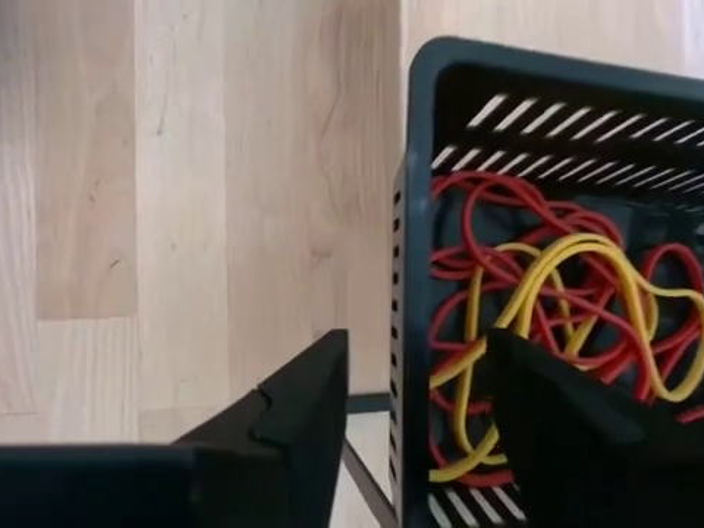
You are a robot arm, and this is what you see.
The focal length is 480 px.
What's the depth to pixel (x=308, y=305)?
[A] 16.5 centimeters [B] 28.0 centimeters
B

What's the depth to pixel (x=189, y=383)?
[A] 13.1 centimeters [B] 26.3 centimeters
B

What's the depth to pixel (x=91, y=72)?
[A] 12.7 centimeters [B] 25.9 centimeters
B

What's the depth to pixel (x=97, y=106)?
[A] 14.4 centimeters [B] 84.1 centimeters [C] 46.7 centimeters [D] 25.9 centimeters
D

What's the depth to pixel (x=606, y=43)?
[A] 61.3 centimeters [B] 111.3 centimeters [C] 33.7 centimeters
C

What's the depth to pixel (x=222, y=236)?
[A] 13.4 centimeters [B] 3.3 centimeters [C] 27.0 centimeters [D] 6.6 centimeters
C

